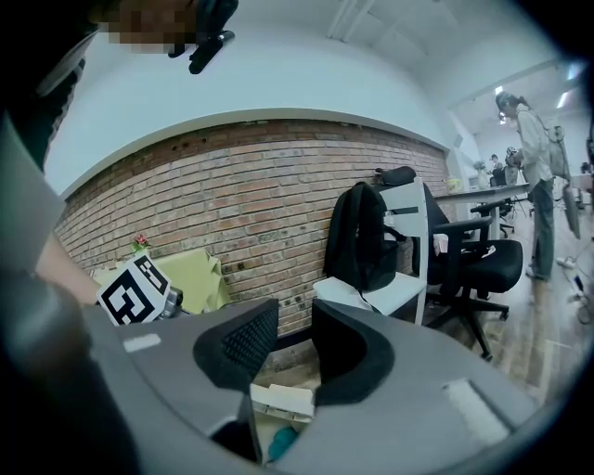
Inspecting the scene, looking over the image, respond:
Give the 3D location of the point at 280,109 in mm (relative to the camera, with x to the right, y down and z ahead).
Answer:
(-95, -689, 630)

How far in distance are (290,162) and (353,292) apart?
0.77 meters

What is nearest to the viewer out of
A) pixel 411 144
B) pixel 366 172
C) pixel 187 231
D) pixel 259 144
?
pixel 187 231

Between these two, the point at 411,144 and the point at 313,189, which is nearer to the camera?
the point at 313,189

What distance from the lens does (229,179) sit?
69.1 centimetres

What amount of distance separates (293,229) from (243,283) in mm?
411

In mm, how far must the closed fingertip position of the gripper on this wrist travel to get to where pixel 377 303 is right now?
486

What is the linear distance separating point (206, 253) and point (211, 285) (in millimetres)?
164

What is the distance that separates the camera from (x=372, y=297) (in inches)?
18.84

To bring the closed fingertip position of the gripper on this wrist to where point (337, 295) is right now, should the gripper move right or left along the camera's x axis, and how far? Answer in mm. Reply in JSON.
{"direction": "right", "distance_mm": 180}

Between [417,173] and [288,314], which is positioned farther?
[417,173]

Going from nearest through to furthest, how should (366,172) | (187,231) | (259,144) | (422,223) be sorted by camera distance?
(422,223) → (187,231) → (259,144) → (366,172)

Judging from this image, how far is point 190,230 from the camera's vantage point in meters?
0.64

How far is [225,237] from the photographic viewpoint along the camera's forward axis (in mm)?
689

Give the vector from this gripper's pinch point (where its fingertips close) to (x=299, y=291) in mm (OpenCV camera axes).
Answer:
(17, 306, 694)

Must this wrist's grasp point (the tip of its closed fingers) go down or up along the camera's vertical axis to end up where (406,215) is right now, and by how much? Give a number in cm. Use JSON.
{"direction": "up", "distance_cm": 12.5}

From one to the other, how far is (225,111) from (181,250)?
0.78 meters

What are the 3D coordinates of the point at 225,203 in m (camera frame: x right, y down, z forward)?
(-0.381, -0.151, 0.688)

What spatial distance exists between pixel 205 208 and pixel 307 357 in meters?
1.02

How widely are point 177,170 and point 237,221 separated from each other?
18.48 inches

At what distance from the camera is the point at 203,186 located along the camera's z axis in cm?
65.3

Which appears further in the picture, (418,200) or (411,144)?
(411,144)

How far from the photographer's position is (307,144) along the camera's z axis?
2.650ft

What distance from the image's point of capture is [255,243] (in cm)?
73.2

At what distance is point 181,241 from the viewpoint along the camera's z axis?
62.1cm

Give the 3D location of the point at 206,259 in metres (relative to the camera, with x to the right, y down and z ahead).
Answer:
(-0.466, 0.140, 0.634)

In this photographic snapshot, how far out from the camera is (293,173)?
0.79 metres
